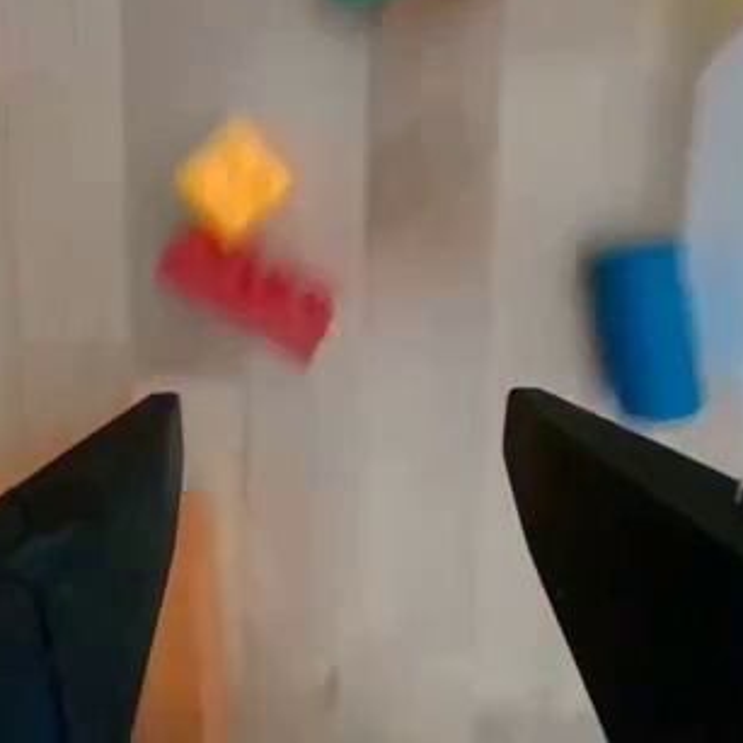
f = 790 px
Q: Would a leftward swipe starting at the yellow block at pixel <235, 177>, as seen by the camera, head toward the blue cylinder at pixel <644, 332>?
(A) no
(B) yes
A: A
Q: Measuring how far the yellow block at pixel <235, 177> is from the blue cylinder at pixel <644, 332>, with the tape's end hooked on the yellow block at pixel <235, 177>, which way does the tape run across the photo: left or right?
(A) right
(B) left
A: A
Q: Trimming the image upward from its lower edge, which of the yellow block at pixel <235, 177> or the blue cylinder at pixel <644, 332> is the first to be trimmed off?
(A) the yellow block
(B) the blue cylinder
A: B
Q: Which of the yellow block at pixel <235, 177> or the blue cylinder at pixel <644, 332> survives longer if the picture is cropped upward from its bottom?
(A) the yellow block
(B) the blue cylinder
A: A
